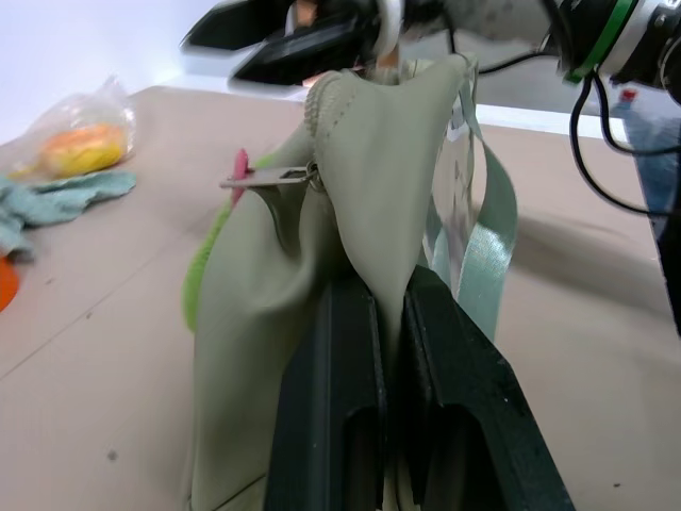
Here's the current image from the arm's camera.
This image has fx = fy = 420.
Tell me the distance from the camera to the spot at [102, 383].
From where the picture was taken, the spot at [102, 383] is about 25.0 centimeters away.
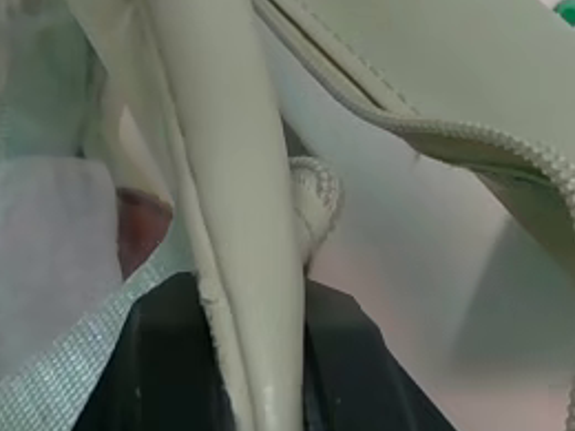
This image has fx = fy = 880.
Tell me the distance from the camera to the spot at [286, 264].
From where the picture was taken, the spot at [286, 264] is about 7.6 centimeters away.
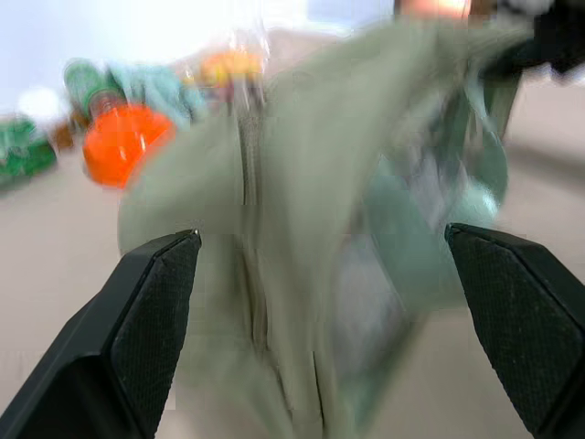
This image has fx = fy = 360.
Tell me the distance from the camera to the spot at [101, 119].
From where the picture was taken, the spot at [101, 119] is about 37.1 centimeters away.
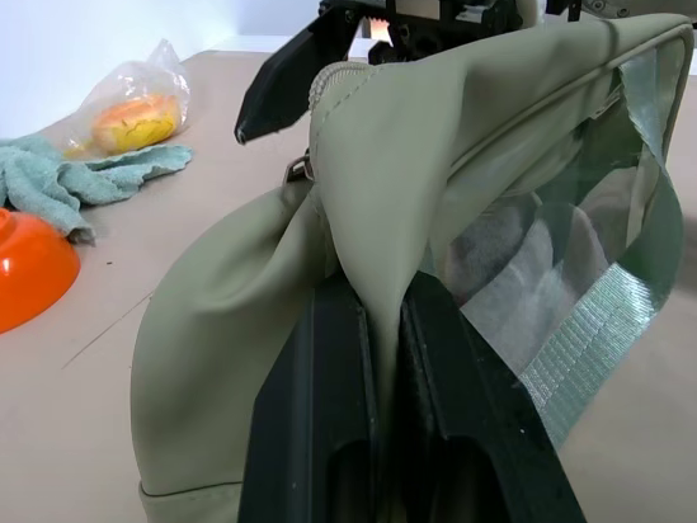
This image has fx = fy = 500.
Tell me the distance from the camera to the spot at [673, 359].
From where the picture was taken, the spot at [673, 359] is about 23.6 centimeters away.
